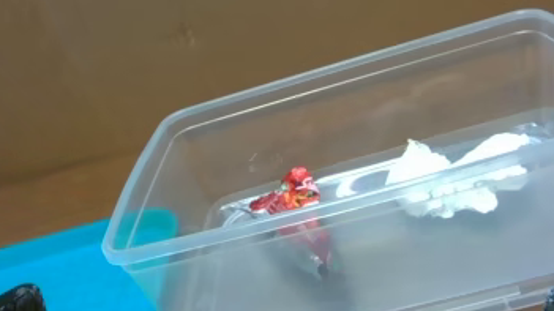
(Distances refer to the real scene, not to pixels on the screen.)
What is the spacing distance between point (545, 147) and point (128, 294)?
1.067 ft

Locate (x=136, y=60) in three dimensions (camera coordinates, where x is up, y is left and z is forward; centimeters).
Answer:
(11.5, 16.9, 61.7)

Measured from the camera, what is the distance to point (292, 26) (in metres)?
0.583

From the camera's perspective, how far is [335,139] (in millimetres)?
444

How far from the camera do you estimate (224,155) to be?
1.466ft

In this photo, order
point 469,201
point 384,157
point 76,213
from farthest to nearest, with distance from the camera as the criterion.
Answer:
point 76,213
point 384,157
point 469,201

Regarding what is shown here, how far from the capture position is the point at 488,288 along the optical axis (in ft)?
0.982

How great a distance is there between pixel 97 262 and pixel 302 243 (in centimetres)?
27.5

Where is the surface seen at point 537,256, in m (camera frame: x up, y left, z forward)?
(-0.056, -0.146, 0.286)

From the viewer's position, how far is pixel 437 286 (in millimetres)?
297

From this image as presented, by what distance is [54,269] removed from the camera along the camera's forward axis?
49.1 cm

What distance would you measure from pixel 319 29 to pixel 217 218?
258mm

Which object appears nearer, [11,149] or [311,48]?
[311,48]

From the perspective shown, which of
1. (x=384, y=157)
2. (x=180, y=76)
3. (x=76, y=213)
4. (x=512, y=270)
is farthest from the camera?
(x=180, y=76)

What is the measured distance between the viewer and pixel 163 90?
63.5 centimetres

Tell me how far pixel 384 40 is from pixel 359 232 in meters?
0.373

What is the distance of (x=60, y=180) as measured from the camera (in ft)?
2.207

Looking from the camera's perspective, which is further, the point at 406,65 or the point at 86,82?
the point at 86,82

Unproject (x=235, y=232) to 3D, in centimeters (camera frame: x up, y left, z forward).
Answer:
(-3.9, 2.1, 26.5)

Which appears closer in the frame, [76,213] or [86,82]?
[76,213]

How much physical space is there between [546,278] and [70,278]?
0.384 metres

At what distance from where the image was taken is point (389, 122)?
0.436 meters

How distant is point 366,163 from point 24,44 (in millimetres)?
438
